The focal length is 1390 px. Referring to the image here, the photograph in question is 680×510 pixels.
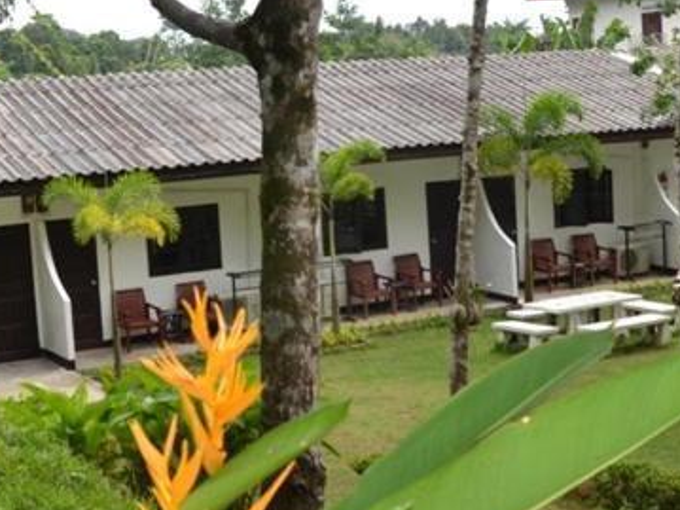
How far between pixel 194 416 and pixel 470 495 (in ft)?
0.77

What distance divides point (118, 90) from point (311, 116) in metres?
14.6

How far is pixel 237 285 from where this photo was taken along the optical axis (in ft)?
60.9

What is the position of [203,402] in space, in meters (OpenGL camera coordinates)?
(-0.11, -0.12, -1.15)

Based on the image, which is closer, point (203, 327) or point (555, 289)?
point (203, 327)

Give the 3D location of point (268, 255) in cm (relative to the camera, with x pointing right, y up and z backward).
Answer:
(-25, 0, -479)

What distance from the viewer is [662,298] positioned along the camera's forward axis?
19.6 metres

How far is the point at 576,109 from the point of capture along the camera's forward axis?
1901 cm

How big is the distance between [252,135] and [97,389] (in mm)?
4290

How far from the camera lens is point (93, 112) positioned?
18083 millimetres

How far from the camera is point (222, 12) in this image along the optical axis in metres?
28.0

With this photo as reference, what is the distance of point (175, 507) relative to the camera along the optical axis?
3.58 ft

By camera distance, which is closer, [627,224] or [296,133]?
[296,133]

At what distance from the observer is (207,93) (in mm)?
19340

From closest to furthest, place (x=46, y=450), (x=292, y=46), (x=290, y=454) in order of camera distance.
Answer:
(x=290, y=454) → (x=292, y=46) → (x=46, y=450)

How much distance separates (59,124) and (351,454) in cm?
755

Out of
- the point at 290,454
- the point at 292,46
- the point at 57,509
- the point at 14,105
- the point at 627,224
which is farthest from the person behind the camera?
the point at 627,224

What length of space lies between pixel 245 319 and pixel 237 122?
17.4 metres

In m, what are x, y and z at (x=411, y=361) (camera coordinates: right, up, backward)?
(0.83, -1.23, -16.22)

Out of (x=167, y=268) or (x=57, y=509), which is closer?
(x=57, y=509)

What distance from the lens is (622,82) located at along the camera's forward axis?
73.2 feet

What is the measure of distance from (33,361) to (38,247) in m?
1.38

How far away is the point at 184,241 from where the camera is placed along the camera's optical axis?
18139 millimetres
